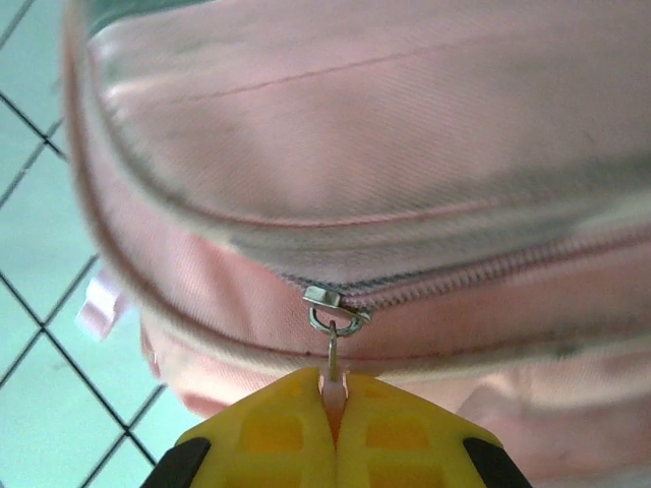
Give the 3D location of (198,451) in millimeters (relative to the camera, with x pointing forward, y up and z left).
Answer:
(60, -31, 19)

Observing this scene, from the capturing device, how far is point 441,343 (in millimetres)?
140

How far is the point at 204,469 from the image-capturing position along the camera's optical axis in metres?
0.056

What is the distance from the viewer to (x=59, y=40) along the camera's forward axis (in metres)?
0.302

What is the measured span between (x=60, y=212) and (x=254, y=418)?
0.956 ft

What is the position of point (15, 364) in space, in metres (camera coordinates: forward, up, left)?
(0.288, -0.084, 0.224)

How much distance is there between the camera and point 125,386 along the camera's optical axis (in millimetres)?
261

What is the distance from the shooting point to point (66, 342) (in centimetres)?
27.7

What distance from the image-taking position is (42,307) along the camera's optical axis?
0.287 meters

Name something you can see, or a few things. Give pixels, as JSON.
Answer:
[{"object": "metal zipper slider", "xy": [333, 308]}]

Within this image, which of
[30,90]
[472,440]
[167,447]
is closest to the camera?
[472,440]

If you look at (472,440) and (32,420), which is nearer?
(472,440)

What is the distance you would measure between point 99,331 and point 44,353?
4.9 cm

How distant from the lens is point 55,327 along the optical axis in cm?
28.1

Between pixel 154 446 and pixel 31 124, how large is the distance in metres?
0.259

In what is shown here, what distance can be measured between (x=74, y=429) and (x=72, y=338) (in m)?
0.061

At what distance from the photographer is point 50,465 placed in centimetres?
27.0

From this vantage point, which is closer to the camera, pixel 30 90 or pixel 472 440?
pixel 472 440
